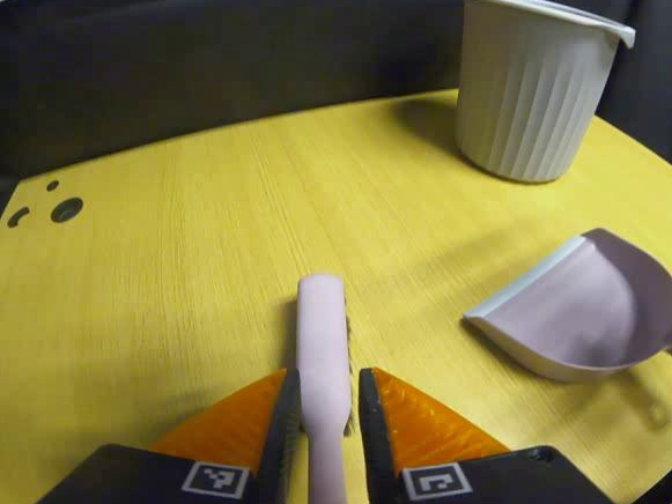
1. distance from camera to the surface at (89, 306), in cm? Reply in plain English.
Judging by eye, the surface at (89, 306) is 30.0 cm from the camera.
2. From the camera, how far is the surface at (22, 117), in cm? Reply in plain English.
The z-distance from the camera to the surface at (22, 117) is 35.1 cm.
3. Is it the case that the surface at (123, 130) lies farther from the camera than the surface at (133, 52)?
Yes.
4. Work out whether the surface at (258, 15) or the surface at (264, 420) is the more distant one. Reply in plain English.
In terms of distance to the camera, between the surface at (258, 15) and the surface at (264, 420) the larger belongs to the surface at (258, 15).
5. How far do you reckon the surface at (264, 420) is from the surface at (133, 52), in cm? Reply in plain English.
In the real scene, the surface at (264, 420) and the surface at (133, 52) are separated by 49.6 cm, point to point.
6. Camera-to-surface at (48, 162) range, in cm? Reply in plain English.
Relative to the camera, the surface at (48, 162) sits at a depth of 43.4 cm.
